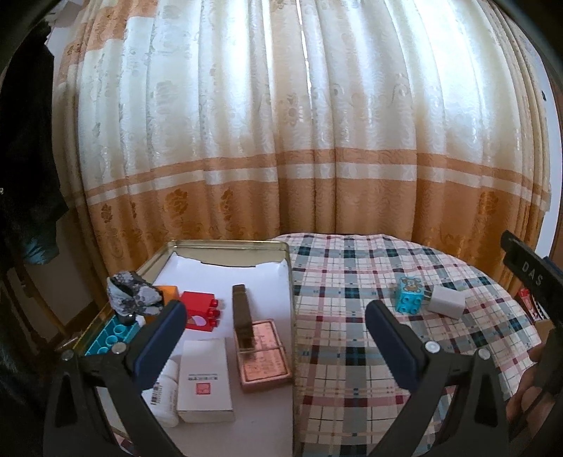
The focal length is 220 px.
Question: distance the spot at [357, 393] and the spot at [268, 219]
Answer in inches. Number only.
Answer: 17.1

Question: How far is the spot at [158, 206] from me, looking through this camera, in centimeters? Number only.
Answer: 57.0

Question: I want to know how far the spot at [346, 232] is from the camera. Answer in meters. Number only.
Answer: 0.475

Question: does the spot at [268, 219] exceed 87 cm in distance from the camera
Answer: no

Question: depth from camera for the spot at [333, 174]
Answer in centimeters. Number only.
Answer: 44.7

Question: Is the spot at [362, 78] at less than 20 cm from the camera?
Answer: no

